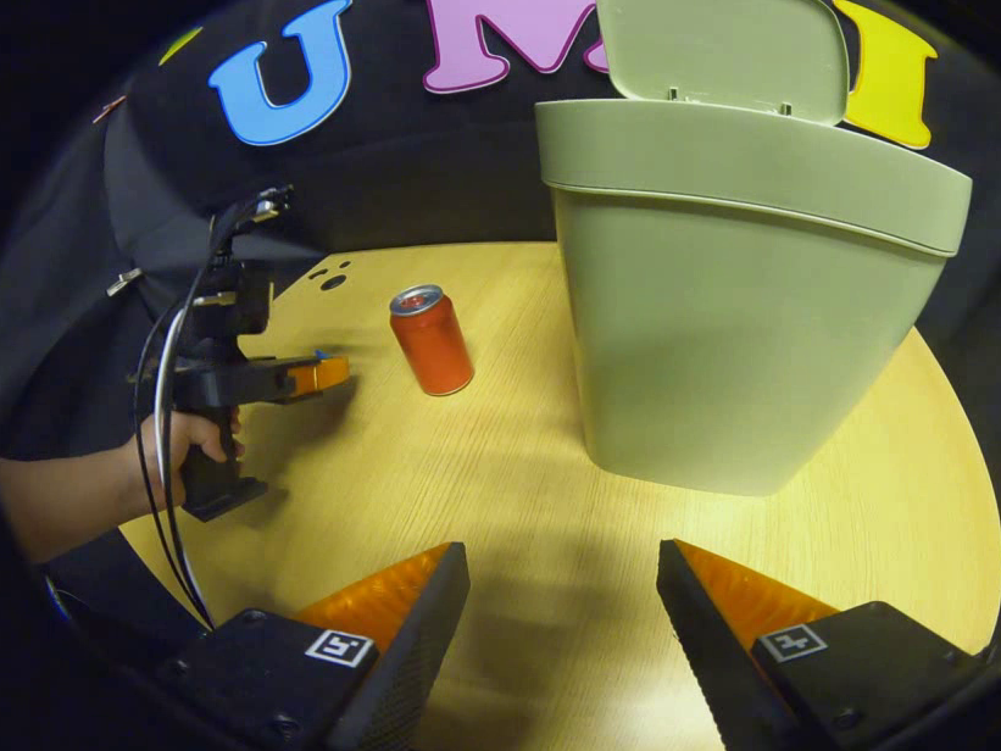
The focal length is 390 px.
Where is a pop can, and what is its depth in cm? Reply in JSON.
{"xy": [432, 339], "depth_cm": 34.5}
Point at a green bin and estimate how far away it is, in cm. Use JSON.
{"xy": [740, 302], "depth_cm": 14.7}
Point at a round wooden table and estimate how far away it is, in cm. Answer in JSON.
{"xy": [533, 510], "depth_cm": 28.7}
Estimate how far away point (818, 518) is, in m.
0.233
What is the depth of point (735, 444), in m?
0.219
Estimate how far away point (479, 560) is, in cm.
26.0
